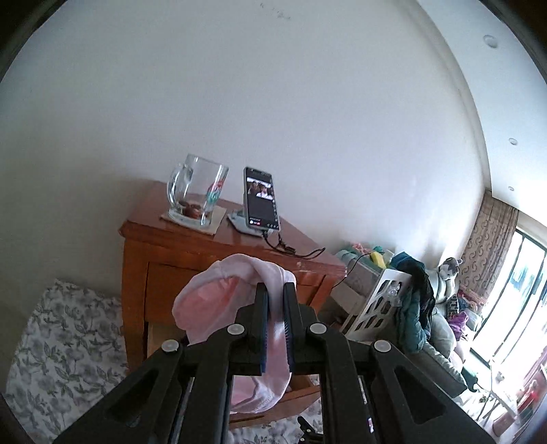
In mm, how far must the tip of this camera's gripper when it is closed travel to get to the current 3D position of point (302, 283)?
360

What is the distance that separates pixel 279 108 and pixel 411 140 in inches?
34.03

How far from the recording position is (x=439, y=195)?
1.32 metres

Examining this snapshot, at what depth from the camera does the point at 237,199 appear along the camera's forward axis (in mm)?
727

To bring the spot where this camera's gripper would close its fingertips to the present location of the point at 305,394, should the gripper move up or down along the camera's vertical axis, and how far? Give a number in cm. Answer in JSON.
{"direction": "down", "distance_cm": 29.6}

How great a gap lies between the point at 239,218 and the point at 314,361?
434 mm

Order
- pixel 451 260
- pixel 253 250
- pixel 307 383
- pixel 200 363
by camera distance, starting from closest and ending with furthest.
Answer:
pixel 200 363, pixel 253 250, pixel 307 383, pixel 451 260

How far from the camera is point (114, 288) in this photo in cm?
64.4

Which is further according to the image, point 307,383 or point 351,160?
point 351,160

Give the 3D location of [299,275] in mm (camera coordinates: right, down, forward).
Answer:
(59, 91, 457)

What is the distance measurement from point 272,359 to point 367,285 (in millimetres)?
887

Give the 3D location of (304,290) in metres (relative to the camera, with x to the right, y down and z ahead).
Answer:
(0.078, 0.135, 0.492)

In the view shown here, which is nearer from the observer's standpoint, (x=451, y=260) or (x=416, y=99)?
(x=416, y=99)

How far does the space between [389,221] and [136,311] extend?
1.26 metres

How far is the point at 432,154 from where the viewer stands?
109.6 cm

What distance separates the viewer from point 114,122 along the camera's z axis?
455 millimetres

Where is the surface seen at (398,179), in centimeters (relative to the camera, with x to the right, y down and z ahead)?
(71.8, -31.8, 101.7)

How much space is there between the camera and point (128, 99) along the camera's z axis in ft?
1.46

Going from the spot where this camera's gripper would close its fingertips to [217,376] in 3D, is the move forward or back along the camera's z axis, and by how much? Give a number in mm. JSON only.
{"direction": "back", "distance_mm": 78}

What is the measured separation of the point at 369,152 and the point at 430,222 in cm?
103.4

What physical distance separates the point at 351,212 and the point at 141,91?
1004 millimetres

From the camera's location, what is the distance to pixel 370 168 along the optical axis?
90.7 cm

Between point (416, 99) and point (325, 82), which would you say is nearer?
point (325, 82)

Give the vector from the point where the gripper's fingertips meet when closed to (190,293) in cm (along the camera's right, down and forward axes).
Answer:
(-6.1, 0.9, 1.3)

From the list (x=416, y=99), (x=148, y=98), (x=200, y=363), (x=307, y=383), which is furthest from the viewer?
(x=416, y=99)

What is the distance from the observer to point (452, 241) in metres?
1.87

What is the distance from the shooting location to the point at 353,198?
0.93 m
